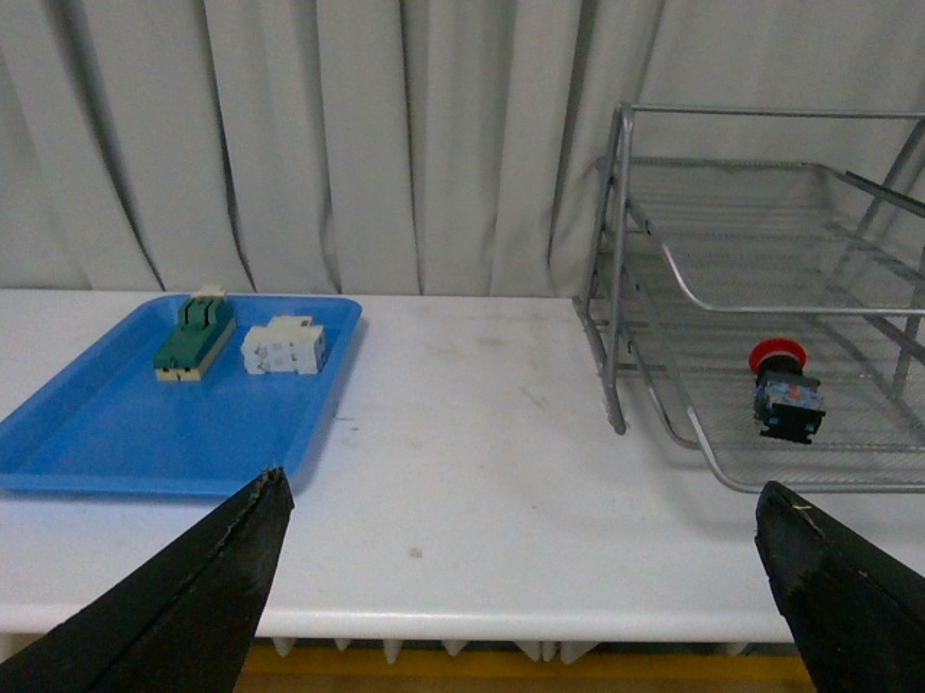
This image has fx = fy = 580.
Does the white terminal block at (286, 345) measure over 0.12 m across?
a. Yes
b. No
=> b
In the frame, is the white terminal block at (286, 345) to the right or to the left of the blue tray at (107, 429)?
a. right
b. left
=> a
